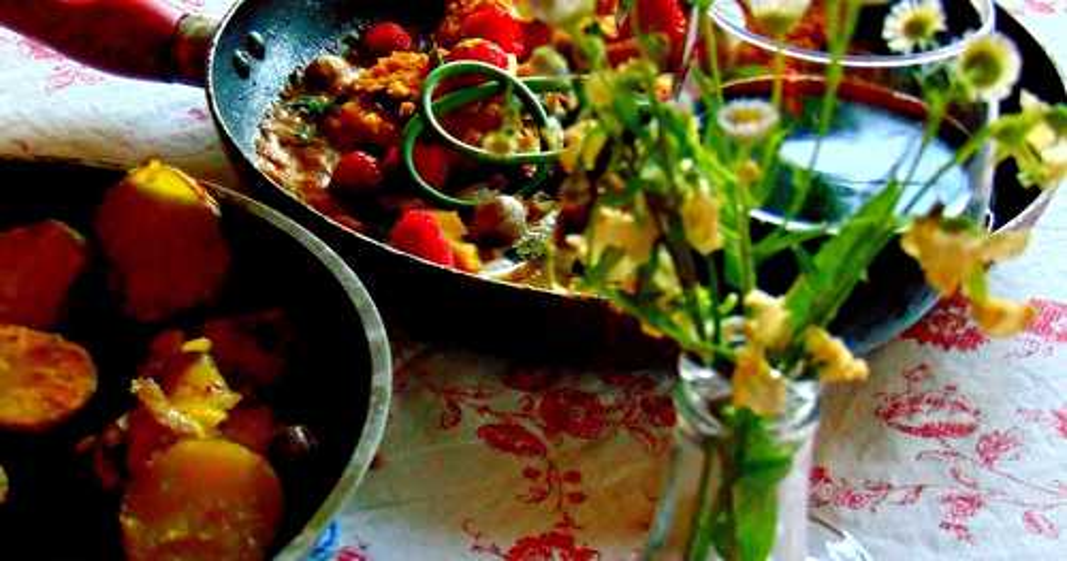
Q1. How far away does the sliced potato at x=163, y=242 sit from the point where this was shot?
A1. 29in

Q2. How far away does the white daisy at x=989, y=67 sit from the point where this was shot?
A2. 20in

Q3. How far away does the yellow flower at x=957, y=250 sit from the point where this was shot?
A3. 20in

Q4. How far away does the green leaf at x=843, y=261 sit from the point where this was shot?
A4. 22in

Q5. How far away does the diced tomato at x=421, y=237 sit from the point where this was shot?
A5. 32in

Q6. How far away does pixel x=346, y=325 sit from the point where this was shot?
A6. 28in

